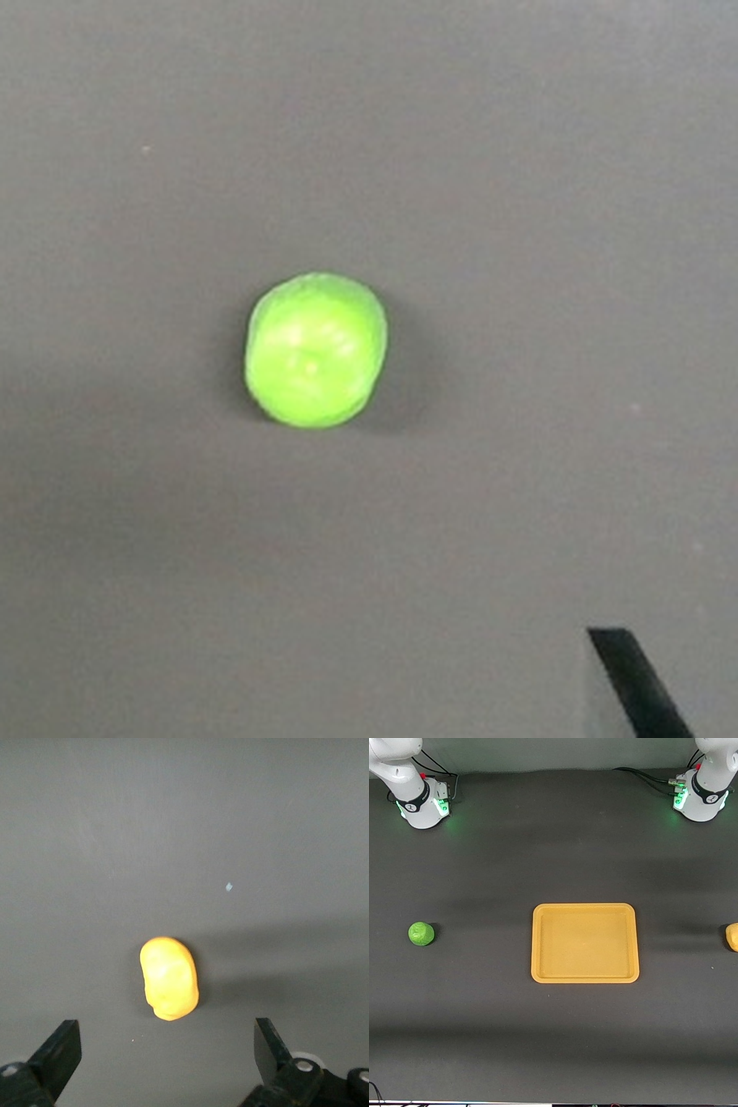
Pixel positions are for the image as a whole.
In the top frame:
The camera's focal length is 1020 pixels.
[INFO] the apple near x=320, y=349 breadth: 6.9 cm
